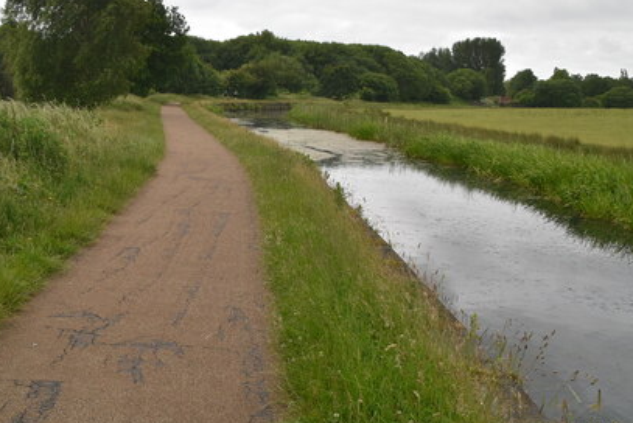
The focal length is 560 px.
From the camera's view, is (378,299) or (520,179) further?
(520,179)

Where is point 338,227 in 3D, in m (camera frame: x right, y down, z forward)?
(0.29, 0.21, 7.88)

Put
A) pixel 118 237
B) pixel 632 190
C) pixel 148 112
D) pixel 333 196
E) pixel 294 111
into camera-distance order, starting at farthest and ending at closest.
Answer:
1. pixel 294 111
2. pixel 148 112
3. pixel 632 190
4. pixel 333 196
5. pixel 118 237

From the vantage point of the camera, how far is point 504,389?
452 cm

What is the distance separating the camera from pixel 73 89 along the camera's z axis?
24.2m

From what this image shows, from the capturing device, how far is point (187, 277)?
5.81m

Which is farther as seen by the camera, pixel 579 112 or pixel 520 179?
pixel 579 112

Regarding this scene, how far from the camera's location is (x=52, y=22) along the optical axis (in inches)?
903

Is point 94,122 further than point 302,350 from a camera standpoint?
Yes

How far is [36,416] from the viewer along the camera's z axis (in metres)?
3.19

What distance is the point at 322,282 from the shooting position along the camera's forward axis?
5449 millimetres

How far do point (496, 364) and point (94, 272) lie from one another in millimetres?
3863

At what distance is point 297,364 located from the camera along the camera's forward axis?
13.1 ft

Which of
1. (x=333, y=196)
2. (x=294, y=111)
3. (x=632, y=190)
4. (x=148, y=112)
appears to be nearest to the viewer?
(x=333, y=196)

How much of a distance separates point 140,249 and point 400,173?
13.6m

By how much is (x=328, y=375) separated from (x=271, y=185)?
7.28 meters

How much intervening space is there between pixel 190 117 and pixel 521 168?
2437cm

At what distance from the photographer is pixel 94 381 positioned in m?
3.60

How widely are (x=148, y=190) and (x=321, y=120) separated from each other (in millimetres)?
28514

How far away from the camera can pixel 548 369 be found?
594cm

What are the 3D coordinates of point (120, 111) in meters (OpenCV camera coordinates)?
(-11.45, -5.84, 31.44)

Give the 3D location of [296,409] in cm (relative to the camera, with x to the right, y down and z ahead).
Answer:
(-13, 118, 347)

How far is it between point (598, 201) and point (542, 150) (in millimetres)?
5349
